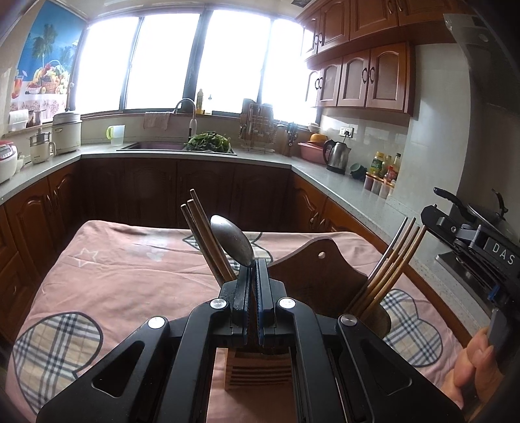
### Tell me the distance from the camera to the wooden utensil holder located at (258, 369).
About 13.1 cm

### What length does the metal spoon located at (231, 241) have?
About 3.6 cm

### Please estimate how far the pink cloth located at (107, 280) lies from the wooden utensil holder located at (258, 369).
About 29.0 cm

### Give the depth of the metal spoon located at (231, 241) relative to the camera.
About 10.6 cm

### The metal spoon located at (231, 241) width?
About 1.4 cm

